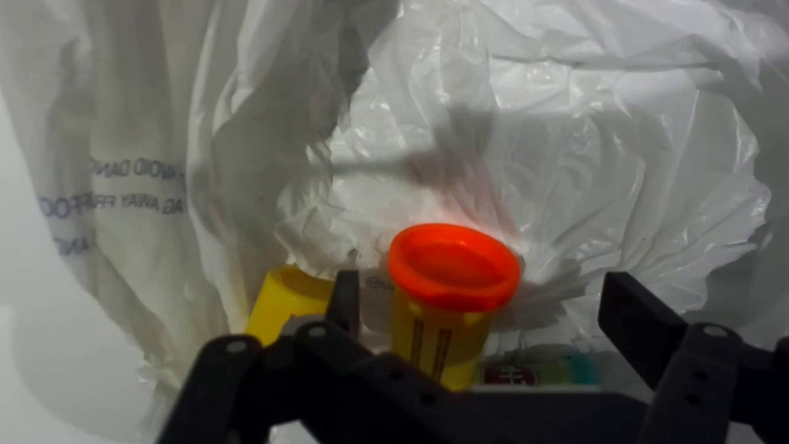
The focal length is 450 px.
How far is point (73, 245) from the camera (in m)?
0.111
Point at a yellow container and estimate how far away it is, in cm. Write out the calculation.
Pixel: (453, 267)
Endpoints: (391, 274), (491, 322)
Size in the image = √((491 - 391)² + (322 - 274)²) = 111 px
Physical size ≈ 4.2 cm
Depth = focal length × physical size / size in the image = 450 × 4.2 / 111 = 17.0 cm
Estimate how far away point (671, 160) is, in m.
0.178
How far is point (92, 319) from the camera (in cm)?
23.5
